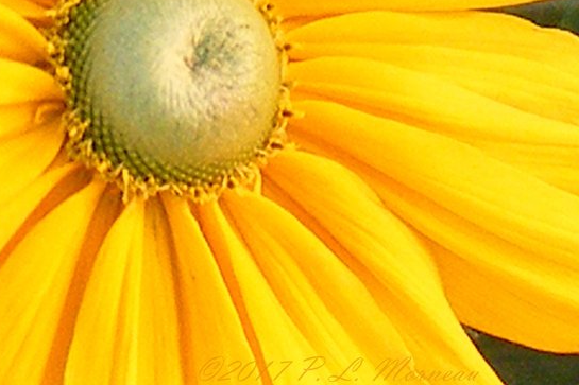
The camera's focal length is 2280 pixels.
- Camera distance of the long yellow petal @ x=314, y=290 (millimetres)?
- 211 millimetres
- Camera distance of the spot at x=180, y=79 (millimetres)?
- 202 millimetres
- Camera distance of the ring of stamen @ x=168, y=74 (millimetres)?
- 201 millimetres
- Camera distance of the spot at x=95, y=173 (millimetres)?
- 208 millimetres
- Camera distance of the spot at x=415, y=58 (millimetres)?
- 219 millimetres
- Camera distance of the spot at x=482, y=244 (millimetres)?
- 214 millimetres
